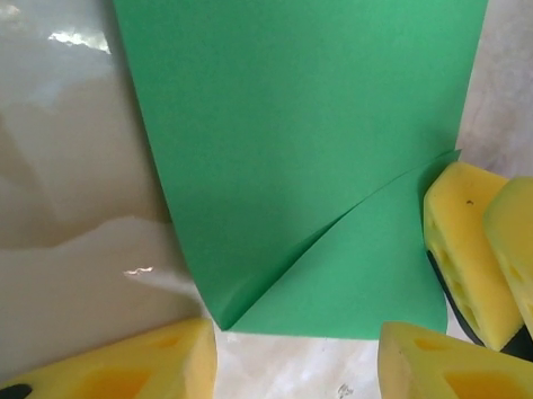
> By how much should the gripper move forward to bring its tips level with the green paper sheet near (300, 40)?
1.6 centimetres forward.
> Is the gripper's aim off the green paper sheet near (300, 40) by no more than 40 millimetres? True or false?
False.
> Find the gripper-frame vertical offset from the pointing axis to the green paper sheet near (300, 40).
5.9 centimetres up.
